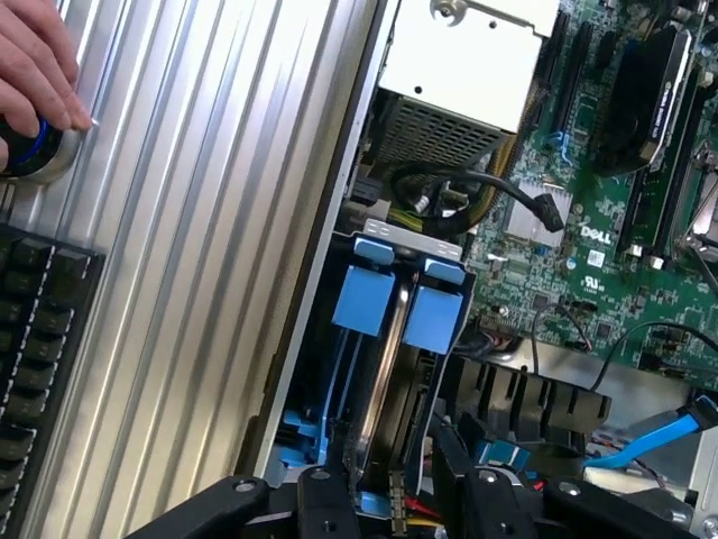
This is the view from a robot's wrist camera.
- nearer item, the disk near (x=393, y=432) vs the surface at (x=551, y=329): The disk near (x=393, y=432).
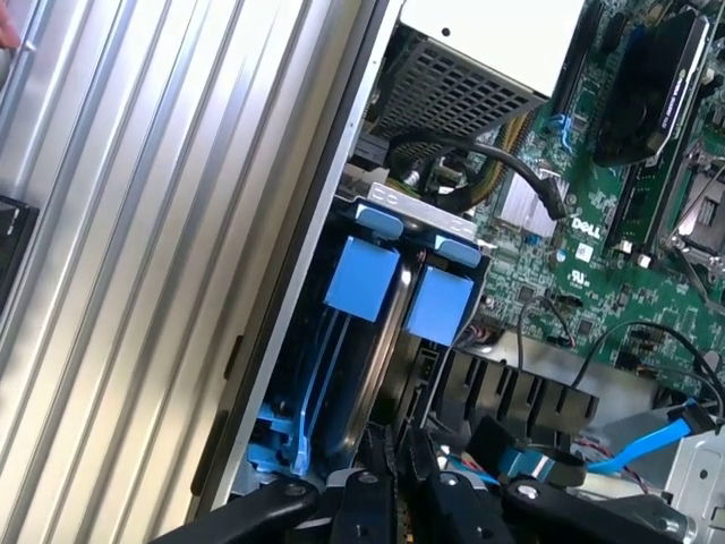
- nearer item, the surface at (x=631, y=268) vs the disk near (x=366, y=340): The disk near (x=366, y=340).
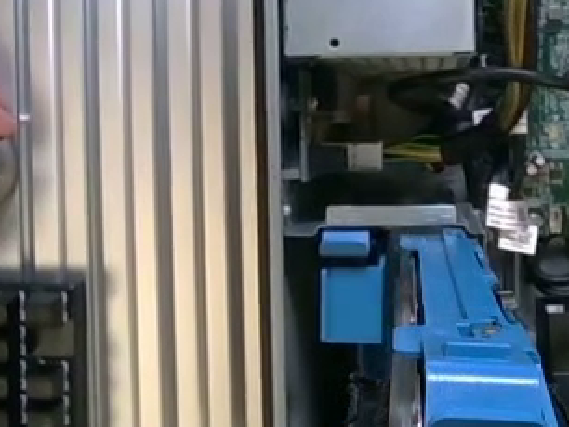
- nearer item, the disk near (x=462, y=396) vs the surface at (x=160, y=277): The disk near (x=462, y=396).
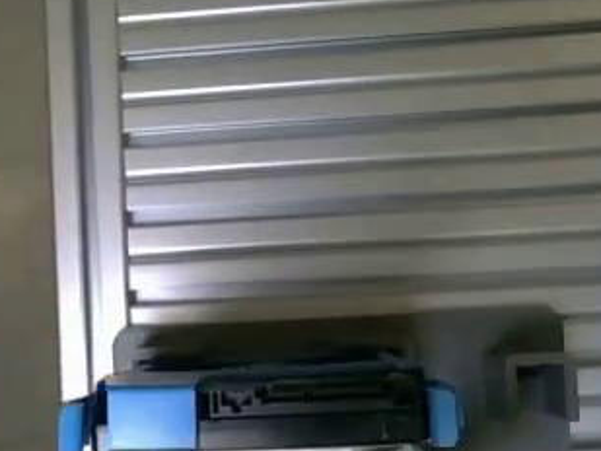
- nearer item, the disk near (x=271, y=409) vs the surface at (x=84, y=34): The disk near (x=271, y=409).
